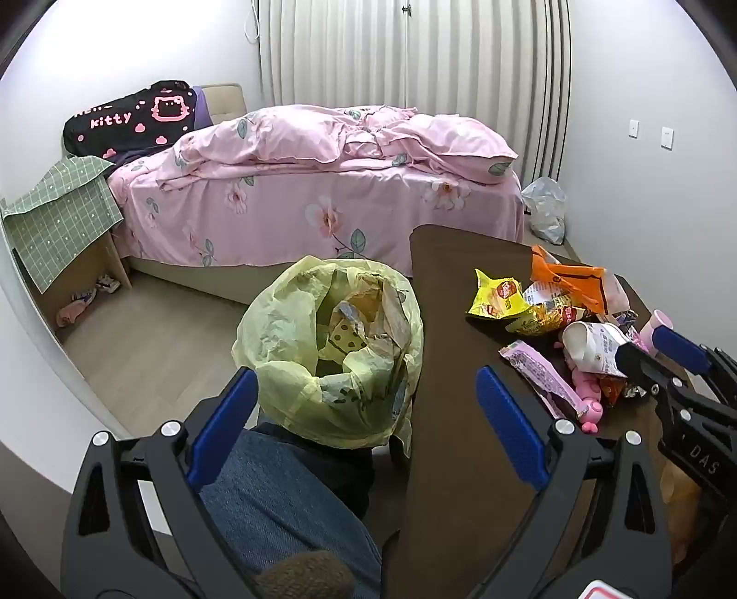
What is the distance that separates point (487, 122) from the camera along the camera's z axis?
177.5 centimetres

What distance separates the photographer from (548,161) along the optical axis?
5.683 feet

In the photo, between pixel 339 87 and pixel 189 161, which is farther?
pixel 339 87

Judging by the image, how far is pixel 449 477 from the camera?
173 millimetres

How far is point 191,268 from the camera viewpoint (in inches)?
40.07

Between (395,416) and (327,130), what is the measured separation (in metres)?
0.632

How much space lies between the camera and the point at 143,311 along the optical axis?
3.456 ft

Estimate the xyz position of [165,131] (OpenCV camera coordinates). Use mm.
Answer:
(-1279, -1039, 1241)

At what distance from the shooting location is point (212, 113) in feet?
5.235

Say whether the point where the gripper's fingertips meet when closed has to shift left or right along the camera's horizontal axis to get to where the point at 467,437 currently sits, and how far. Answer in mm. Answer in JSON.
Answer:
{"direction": "right", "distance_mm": 83}

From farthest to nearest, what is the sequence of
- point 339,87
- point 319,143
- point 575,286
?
point 339,87, point 319,143, point 575,286

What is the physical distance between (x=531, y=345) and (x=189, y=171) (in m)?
1.019

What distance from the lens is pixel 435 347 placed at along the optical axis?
28.0cm

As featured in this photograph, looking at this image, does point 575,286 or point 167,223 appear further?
point 167,223

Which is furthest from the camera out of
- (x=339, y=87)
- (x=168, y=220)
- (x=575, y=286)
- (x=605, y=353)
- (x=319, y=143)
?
(x=339, y=87)

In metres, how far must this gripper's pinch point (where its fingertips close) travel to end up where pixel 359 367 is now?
0.147

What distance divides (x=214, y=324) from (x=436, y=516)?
3.532 feet

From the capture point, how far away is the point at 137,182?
2.919ft

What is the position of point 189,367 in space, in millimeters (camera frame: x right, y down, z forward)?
(-630, 263, 846)

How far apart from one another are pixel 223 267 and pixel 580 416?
3.491ft

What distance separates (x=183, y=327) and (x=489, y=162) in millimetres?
1188

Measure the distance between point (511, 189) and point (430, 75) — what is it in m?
1.865

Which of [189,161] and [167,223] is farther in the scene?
[167,223]

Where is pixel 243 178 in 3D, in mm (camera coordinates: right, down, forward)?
(-343, -328, 699)

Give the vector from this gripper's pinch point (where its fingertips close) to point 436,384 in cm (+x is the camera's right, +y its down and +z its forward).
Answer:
(6.6, 4.7, 11.4)

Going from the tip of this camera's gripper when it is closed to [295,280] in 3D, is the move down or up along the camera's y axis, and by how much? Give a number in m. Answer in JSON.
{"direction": "up", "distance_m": 0.056}

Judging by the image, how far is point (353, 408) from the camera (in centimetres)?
27.0
